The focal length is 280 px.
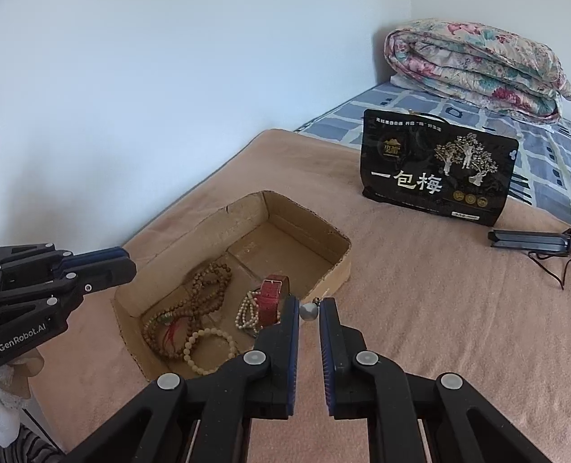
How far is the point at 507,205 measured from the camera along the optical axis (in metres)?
0.37

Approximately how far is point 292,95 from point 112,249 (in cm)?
62.9

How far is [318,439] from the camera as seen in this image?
0.678 feet

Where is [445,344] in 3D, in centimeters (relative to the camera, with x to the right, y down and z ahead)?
(17.4, 12.6, 25.0)

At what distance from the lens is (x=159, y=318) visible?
0.31 m

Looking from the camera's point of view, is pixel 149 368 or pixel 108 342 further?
pixel 108 342

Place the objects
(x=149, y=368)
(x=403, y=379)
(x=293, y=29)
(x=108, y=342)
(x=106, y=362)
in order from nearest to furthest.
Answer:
(x=403, y=379)
(x=149, y=368)
(x=106, y=362)
(x=108, y=342)
(x=293, y=29)

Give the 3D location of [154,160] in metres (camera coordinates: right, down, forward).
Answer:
(-0.242, -0.129, 0.457)

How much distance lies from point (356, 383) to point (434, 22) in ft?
3.65

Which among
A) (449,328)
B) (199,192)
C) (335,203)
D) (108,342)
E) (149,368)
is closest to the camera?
(149,368)

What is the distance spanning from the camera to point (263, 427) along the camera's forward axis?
0.732 feet

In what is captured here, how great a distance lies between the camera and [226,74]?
0.49 m

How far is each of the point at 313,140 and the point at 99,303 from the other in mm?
533

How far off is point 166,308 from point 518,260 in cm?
50.5

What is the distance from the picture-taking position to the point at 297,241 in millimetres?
387

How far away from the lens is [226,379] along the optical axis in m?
0.07

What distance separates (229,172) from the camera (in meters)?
0.55

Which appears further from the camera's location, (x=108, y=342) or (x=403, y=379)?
(x=108, y=342)

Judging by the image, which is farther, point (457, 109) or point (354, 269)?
point (457, 109)

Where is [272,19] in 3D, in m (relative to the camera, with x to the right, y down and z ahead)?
(-0.040, -0.488, 0.502)

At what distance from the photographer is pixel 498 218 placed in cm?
33.4

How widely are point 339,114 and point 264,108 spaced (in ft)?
0.85

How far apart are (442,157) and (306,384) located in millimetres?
345
